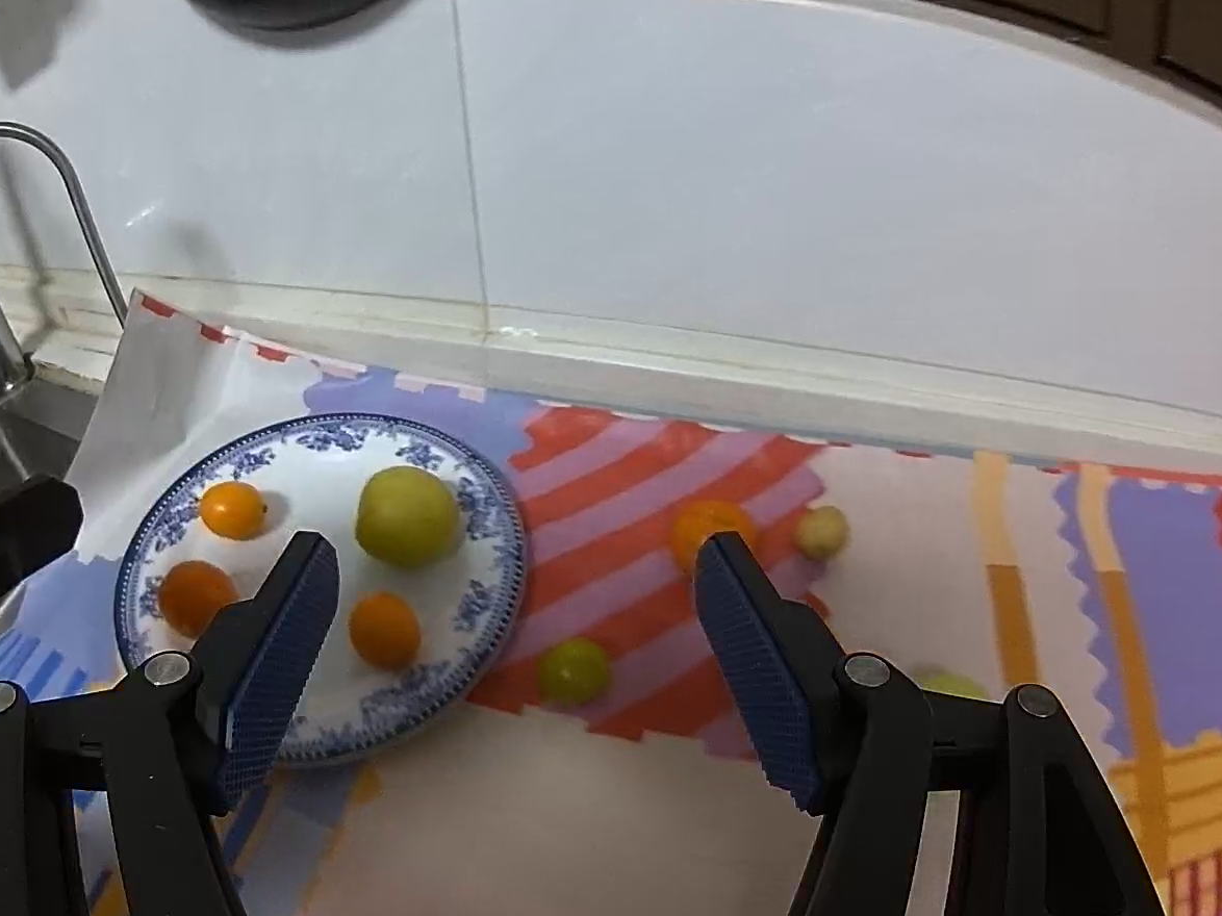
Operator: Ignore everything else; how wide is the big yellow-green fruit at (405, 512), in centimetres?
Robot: It's about 4.8 cm across.
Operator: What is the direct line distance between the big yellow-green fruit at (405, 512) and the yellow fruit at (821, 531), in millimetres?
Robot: The distance is about 202 mm.
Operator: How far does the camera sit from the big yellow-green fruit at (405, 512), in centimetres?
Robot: About 28.9 cm.
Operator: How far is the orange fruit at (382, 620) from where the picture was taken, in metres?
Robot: It's about 0.258 m away.
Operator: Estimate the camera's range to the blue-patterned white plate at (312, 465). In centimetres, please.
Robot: Around 36.6 cm.
